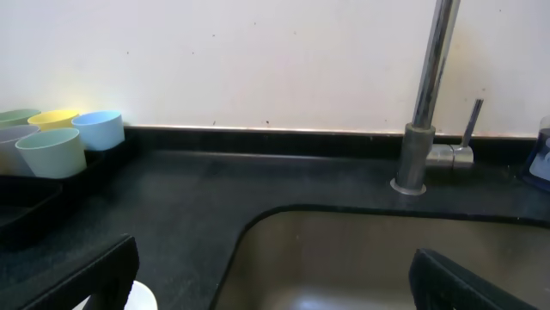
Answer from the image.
If the gripper visits the faucet and then comes home, is the outward part of the trip rightward as seen from the wrist camera?
Yes
A person stands in front of the camera, facing it. Which of their hands, right or left, is farther from the faucet?
Right
